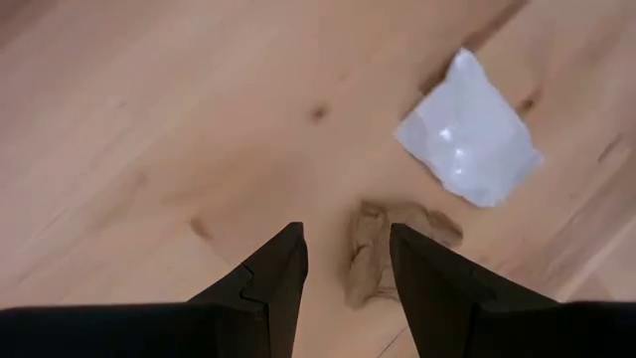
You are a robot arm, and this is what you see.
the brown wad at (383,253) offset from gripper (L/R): right by 2.6 cm
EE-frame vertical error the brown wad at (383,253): down by 4.8 cm
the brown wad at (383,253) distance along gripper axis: 6.7 cm
